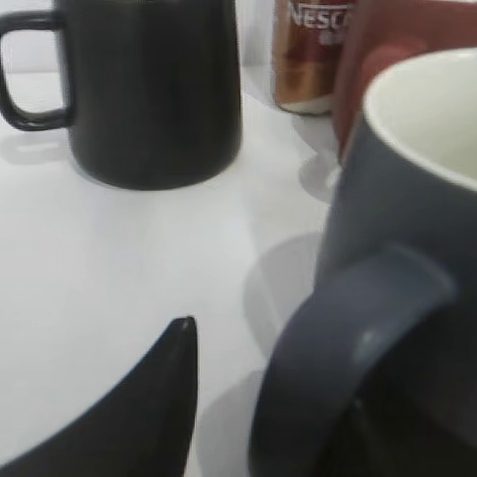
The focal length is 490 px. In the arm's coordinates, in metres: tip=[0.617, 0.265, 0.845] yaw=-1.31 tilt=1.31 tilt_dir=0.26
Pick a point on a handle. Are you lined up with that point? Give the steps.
Handle: at (362, 295)
Spot straight below the gripper: (243, 424)
Offset right in the picture ≈ 0.018 m
Offset up in the picture ≈ -0.014 m, ignoring height (the point only appears above the landing spot because of the viewpoint)
Picture right, in the arm's axes = (cos(yaw), sin(yaw)) = (cos(-1.31), sin(-1.31)) = (0.258, -0.966)
Picture up, in the arm's axes = (-sin(yaw), cos(yaw)) = (0.966, 0.258)
Move = offset right × picture right + offset up × picture up = 0.018 × (0.258, -0.966) + (-0.014) × (0.966, 0.258) = (-0.009, -0.021) m
Goal = tip + move = (0.617, 0.265) + (-0.009, -0.021) = (0.608, 0.244) m
Length of the move = √((-0.009)² + (-0.021)²) = 0.023 m
Lined up (within 0.02 m)? 0.023 ≥ 0.02, so no
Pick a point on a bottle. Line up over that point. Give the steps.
Bottle: at (311, 27)
Spot straight below the gripper: (243, 424)
Offset right in the picture ≈ 0.037 m
Offset up in the picture ≈ 0.218 m
Picture right, in the arm's axes = (cos(yaw), sin(yaw)) = (cos(-1.31), sin(-1.31)) = (0.258, -0.966)
Picture up, in the arm's axes = (-sin(yaw), cos(yaw)) = (0.966, 0.258)
Move = offset right × picture right + offset up × picture up = 0.037 × (0.258, -0.966) + 0.218 × (0.966, 0.258) = (0.220, 0.021) m
Goal = tip + move = (0.617, 0.265) + (0.220, 0.021) = (0.837, 0.286) m
Length of the move = √(0.220² + 0.021²) = 0.221 m
Lined up before moving (within 0.02 m)? 0.221 ≥ 0.02, so no
